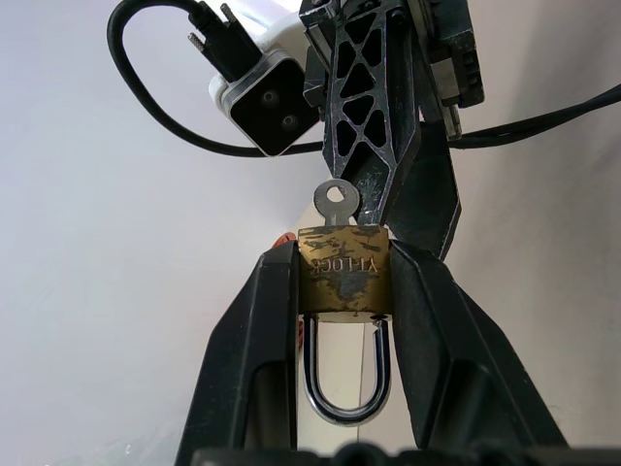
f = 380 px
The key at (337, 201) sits 10.4 centimeters from the camera.
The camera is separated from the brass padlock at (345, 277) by 9.1 centimeters.
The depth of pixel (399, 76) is 11.3 centimeters.
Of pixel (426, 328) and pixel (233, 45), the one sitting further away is pixel (233, 45).
